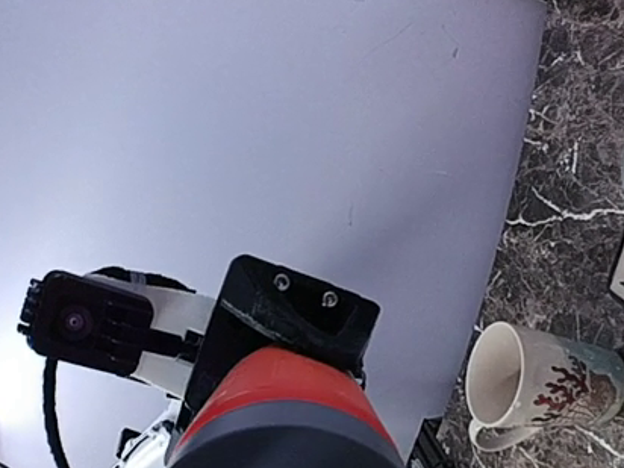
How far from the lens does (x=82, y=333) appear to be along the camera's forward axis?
0.642 ft

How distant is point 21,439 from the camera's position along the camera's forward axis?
2.380 feet

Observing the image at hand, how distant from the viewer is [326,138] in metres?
0.707

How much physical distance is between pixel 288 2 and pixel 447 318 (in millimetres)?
521

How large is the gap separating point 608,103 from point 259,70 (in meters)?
0.445

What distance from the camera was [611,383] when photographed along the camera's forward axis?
405mm

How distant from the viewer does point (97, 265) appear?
69.6 centimetres

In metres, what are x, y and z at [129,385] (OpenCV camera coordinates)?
(-0.276, 0.229, 0.731)

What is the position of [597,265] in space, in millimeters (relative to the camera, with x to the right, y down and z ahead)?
(306, 32, 499)

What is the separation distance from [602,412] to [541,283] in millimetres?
212

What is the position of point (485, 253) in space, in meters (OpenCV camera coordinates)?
(0.266, 0.029, 0.766)

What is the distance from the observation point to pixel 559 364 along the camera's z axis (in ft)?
1.291

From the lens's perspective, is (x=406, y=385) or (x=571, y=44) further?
(x=406, y=385)

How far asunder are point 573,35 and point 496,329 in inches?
16.46

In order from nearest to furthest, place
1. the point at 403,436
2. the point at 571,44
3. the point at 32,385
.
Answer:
the point at 571,44 → the point at 32,385 → the point at 403,436

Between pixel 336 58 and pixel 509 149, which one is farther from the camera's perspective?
pixel 509 149

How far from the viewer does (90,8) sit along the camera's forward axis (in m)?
0.627

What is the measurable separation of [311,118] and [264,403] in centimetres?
64.2

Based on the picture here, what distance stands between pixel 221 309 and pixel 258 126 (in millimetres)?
509

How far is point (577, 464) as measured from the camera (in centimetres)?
44.7

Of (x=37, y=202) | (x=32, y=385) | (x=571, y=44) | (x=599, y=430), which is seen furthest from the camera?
(x=32, y=385)

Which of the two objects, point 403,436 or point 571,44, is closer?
point 571,44

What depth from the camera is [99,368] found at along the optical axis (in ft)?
0.657
